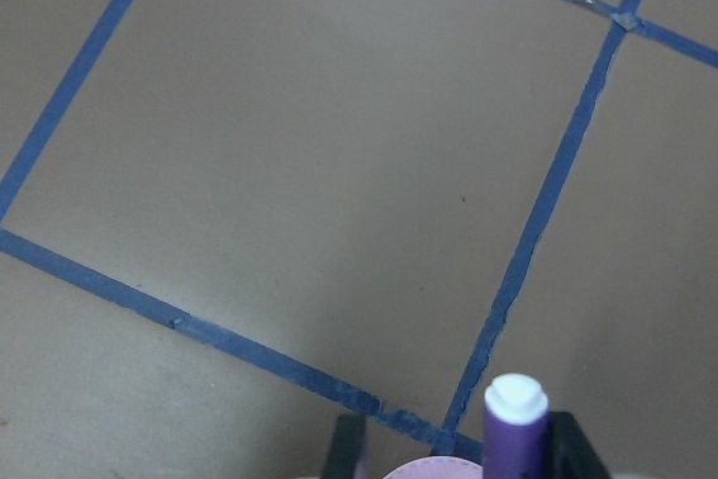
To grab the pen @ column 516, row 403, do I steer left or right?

right

